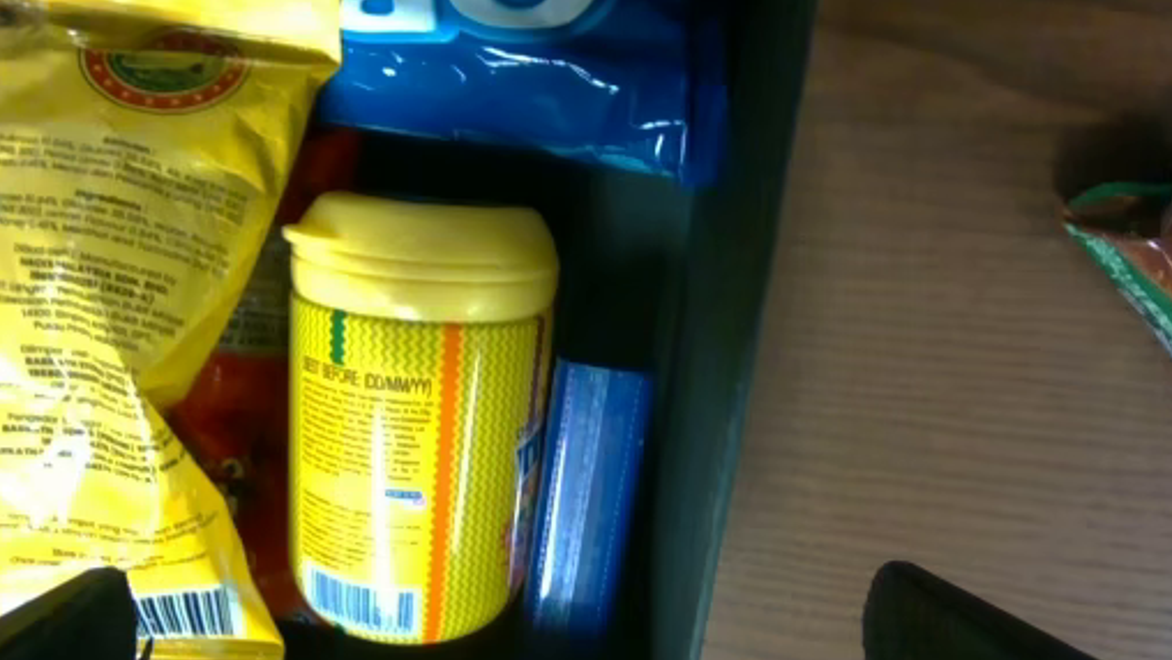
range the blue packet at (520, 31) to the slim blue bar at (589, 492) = 93 millimeters
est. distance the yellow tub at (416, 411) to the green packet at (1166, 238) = 160 millimeters
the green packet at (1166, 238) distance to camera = 155 millimeters
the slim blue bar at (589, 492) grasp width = 18 millimeters
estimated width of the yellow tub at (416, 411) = 51 millimeters
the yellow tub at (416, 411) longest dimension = 89 millimeters
